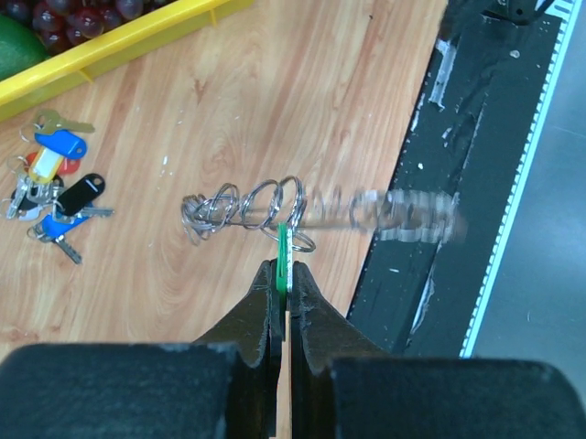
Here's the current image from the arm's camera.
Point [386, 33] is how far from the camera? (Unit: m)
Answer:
0.393m
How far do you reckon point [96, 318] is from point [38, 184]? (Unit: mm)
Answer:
134mm
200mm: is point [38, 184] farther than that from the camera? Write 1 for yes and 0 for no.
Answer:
1
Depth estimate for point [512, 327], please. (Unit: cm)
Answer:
39.6cm
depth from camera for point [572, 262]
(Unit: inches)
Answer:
15.9in
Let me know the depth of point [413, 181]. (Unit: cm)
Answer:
39.2cm
